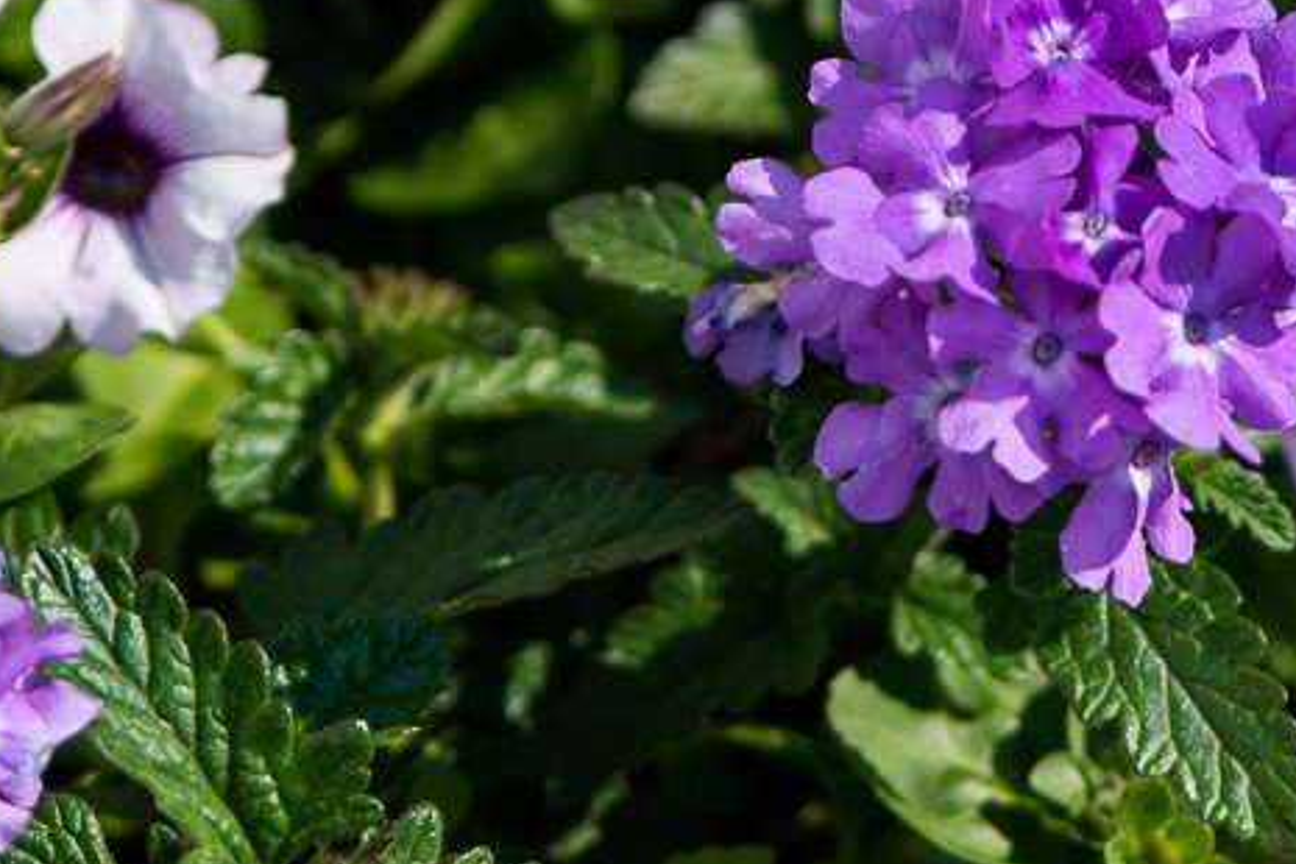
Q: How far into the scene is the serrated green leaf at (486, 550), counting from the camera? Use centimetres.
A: 51.0 cm
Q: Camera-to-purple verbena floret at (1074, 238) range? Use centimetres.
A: 46.3 cm
